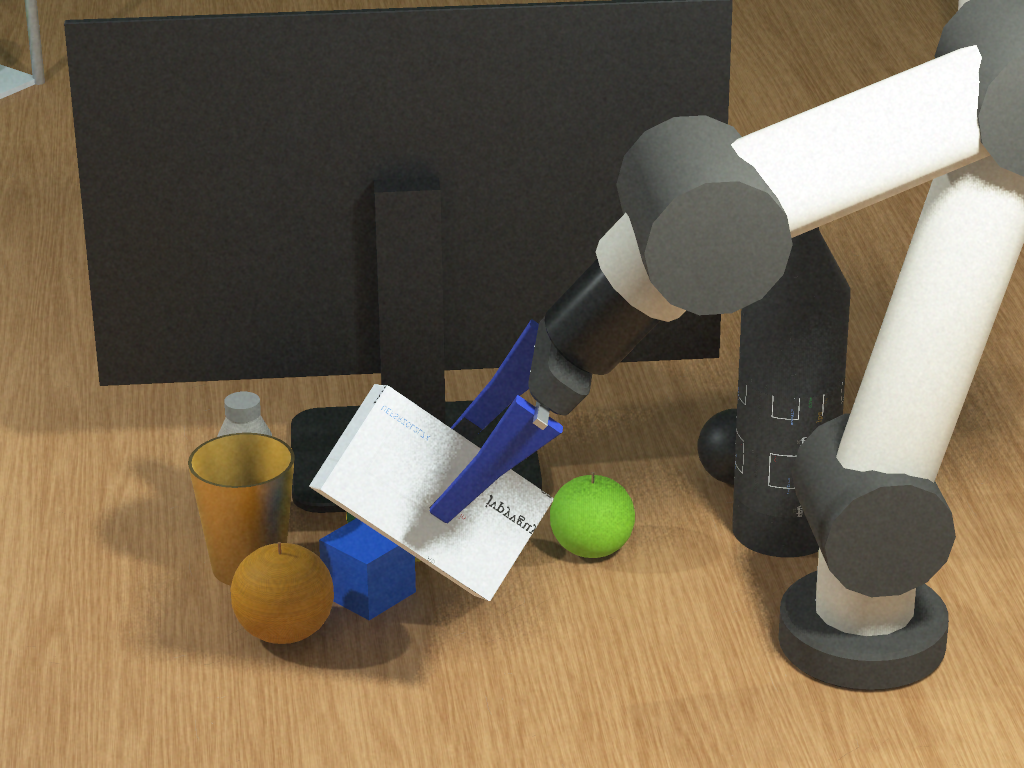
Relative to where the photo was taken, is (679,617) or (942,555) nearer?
(942,555)

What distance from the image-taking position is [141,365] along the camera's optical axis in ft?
7.412

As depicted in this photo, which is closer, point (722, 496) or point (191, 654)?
point (191, 654)

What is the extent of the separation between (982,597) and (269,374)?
25.29 inches

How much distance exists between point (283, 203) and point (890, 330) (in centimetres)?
55.5

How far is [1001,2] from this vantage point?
1.853m

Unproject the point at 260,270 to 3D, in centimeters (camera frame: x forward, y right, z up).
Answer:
(222.3, -21.5, 9.7)

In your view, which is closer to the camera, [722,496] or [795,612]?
[795,612]

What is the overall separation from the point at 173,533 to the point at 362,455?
36.4cm

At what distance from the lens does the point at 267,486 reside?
210.1 cm

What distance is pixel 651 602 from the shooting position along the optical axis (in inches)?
83.96

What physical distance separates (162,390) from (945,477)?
732mm

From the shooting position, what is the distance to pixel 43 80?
121.49 inches

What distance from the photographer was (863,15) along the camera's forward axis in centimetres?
326.0

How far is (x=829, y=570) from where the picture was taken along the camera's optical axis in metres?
1.972

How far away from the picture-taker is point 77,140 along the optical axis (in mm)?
2150

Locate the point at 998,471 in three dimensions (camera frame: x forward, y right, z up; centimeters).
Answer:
(230.7, 43.3, -7.8)
